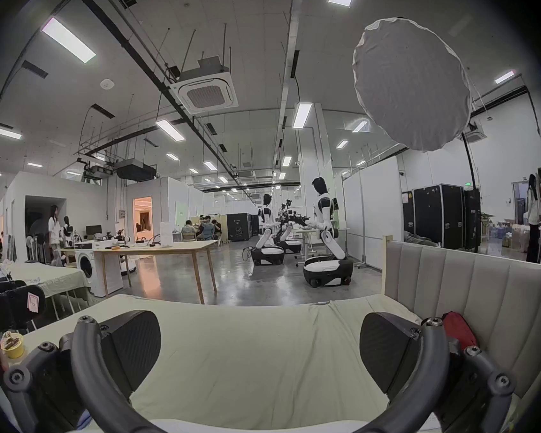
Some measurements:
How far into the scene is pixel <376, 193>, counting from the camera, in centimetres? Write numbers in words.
Two hundred seventy-one centimetres
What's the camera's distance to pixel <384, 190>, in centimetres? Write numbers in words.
Two hundred forty-nine centimetres
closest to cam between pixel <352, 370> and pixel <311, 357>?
Pixel <352, 370>
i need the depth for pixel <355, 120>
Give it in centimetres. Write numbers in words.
Six hundred fifty-one centimetres
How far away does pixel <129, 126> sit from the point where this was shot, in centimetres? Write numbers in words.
Four hundred ninety-six centimetres
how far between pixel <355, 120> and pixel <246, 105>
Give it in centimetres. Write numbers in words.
Four hundred fifty-three centimetres
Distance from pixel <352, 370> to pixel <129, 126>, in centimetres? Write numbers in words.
Eight hundred twenty-four centimetres
